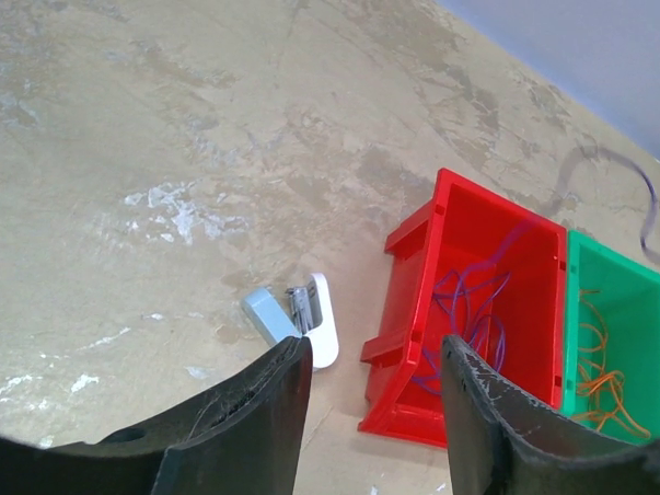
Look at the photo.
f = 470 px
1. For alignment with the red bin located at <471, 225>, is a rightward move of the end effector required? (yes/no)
yes
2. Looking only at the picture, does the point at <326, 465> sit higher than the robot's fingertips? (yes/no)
no
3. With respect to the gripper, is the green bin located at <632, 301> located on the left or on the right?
right
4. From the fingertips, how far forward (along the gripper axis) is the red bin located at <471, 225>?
19.7 cm
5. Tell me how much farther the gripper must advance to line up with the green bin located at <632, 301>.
18.7 cm
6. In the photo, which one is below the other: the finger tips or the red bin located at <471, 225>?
the finger tips
